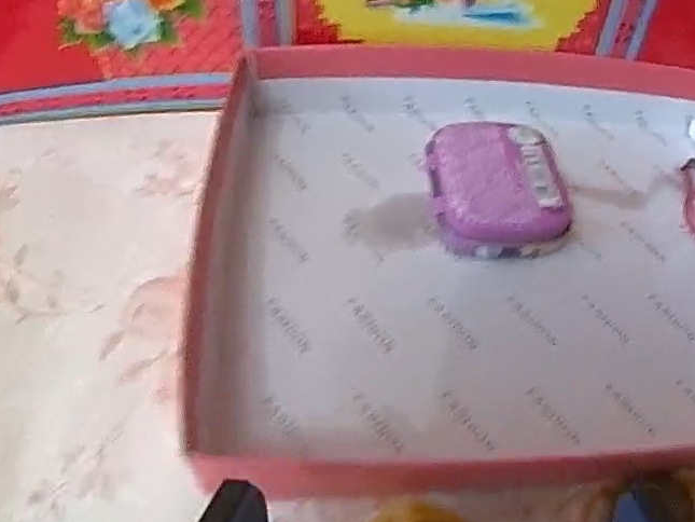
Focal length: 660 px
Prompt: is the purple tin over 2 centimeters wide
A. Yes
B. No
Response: A.

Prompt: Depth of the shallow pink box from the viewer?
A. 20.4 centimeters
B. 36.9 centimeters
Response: A.

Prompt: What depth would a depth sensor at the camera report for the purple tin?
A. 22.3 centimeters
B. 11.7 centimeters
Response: A.

